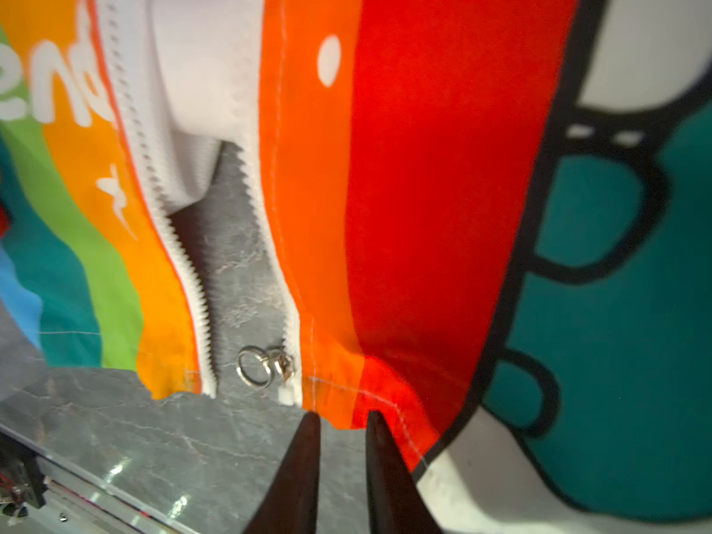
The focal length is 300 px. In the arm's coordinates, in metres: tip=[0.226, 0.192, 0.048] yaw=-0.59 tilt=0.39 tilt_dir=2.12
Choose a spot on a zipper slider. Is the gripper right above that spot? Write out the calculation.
Zipper slider: pixel (285, 366)
Spot straight below the gripper: (363, 370)
Offset right in the picture ~ -0.039 m
Offset up in the picture ~ -0.009 m
Picture right, in the arm's axes = (cos(yaw), sin(yaw)) = (cos(-0.59), sin(-0.59)) = (0.831, -0.556)
Picture up, in the arm's axes = (-sin(yaw), cos(yaw)) = (0.556, 0.831)
Move = offset right * picture right + offset up * picture up = -0.039 * (0.831, -0.556) + (-0.009) * (0.556, 0.831) = (-0.037, 0.014) m
Goal = tip + move = (0.226, 0.192) + (-0.037, 0.014) = (0.189, 0.206) m
Length of the move = sqrt((-0.037)**2 + 0.014**2) = 0.040 m
Lined up (within 0.02 m)? 0.040 >= 0.02, so no
